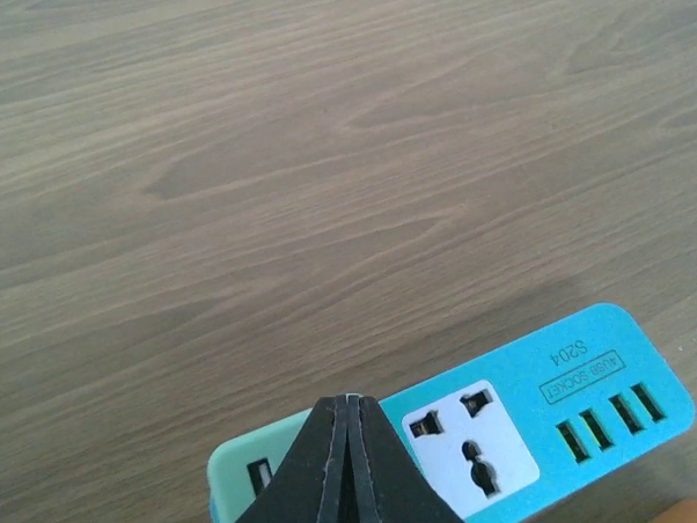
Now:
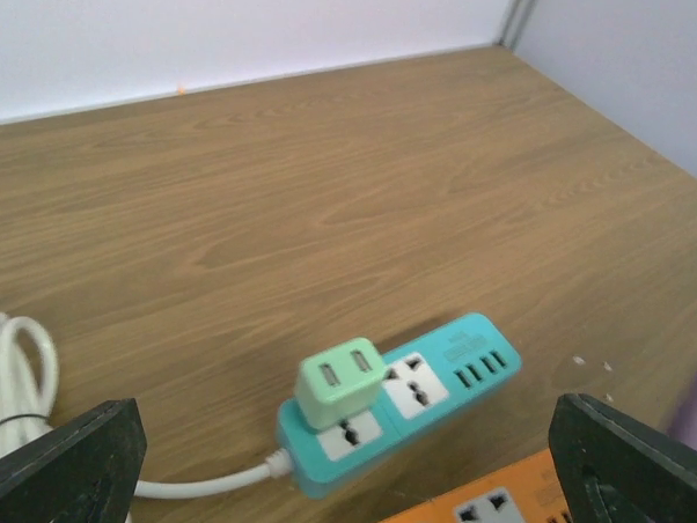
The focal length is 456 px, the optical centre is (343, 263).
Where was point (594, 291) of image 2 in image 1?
out of view
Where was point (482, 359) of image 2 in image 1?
[614, 401]
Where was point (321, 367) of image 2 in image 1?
[248, 465]
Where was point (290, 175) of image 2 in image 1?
[309, 46]
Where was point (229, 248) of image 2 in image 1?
[200, 165]
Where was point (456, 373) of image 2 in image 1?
[560, 427]
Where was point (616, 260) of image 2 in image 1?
out of view
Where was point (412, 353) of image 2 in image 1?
[478, 383]
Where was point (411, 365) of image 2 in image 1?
[474, 405]
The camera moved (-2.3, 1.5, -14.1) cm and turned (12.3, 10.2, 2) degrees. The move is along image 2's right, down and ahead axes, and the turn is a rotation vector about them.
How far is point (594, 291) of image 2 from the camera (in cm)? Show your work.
In image 1: out of view, so can't triangulate
Depth by eye ≈ 39.1 cm
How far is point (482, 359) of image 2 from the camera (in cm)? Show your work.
In image 1: (614, 401)
Lens distortion: small
With the camera's turn undone = (614, 401) rotated by (-12.3, -10.2, -2) degrees = (538, 490)
Disparity in y = 490 - 359 = 131 px
Pixels from centre = 490 - 263 = 227 px
Depth = (focal length × move down - pixels from centre × move ahead) / disparity = (456 × 1.5 - 227 × (-14.1)) / 131 = (684 - (-3200.7)) / 131 = 3884.7 / 131 = 29.7 cm
